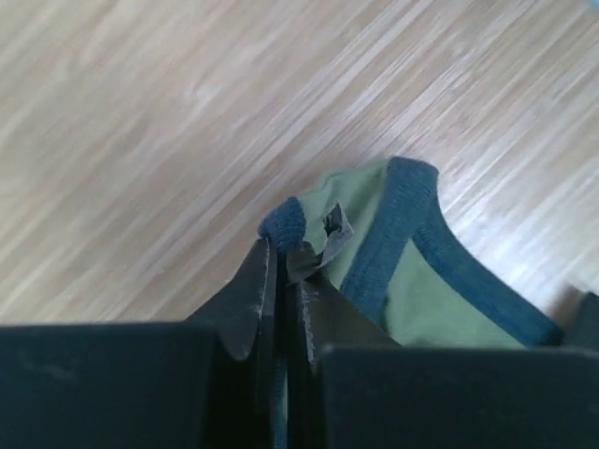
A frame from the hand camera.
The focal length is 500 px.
Q: distance between point (4,91) and point (523,281) in mm? Return JSON. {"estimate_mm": 223}
How far is point (598,31) from me, looking through this camera in mm? Return JSON. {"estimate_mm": 191}
How far away from the viewer does point (429,329) sit in mm? Return JSON. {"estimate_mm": 194}
Give the depth of point (94,291) relative to the camera. (in mm) Return JSON. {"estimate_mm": 203}
Checking: how far is point (449,230) from my camera right now in mm? Return JSON. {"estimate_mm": 194}
Give the 3D distance separating point (429,329) and point (449,230). (in mm) Return JSON. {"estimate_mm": 38}
Where along the depth axis is point (523,281), counting from the camera in mm? Return JSON. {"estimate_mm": 194}
